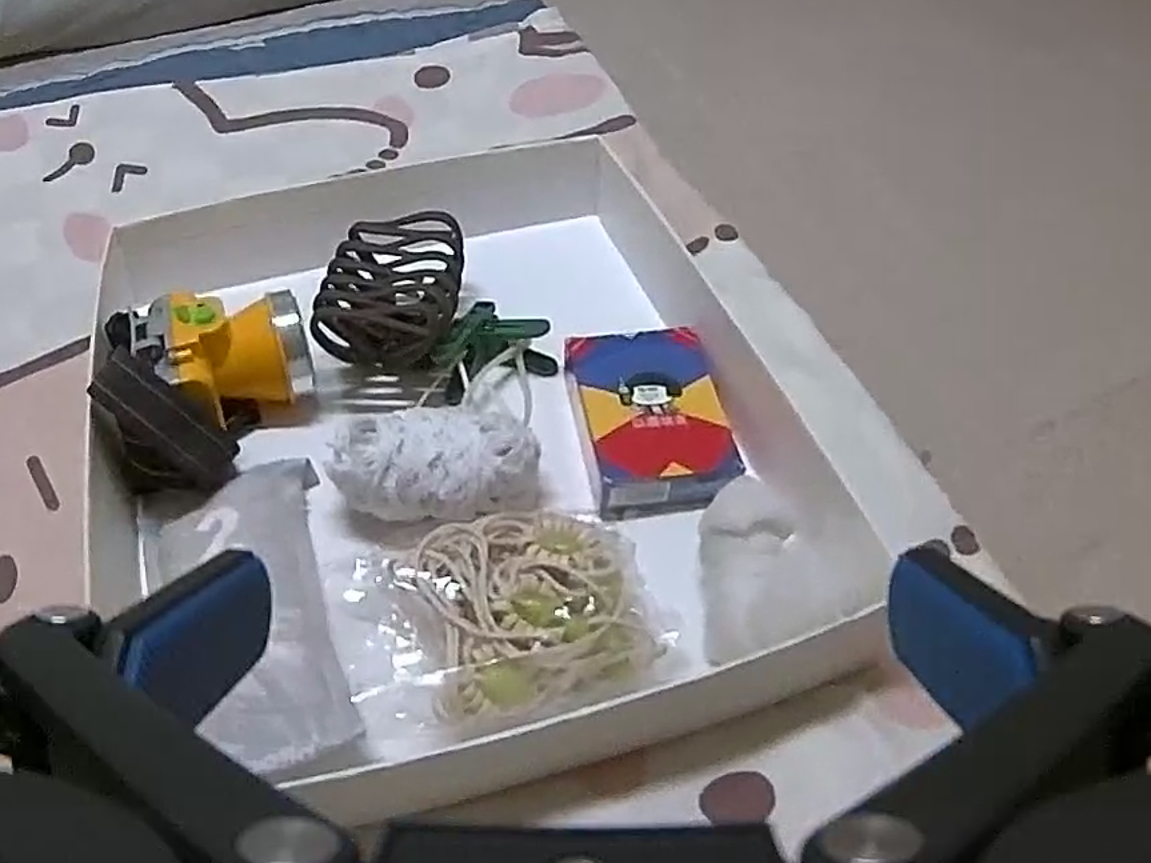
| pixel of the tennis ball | Can't see any tennis ball |
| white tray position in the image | <782, 310> |
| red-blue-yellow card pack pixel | <655, 436> |
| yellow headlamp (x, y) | <228, 356> |
